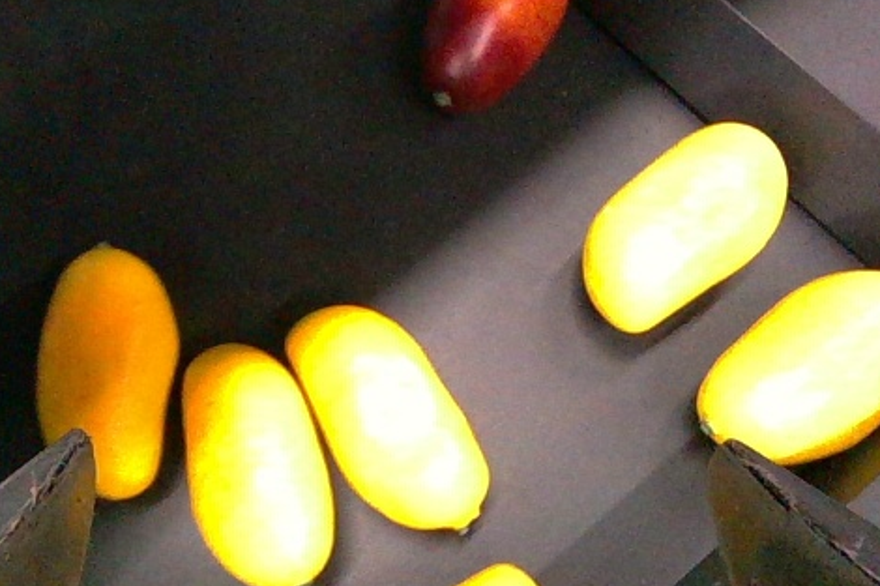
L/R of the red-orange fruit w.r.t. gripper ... right
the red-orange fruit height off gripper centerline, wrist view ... 0.009 m up
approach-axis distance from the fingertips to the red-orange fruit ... 0.320 m
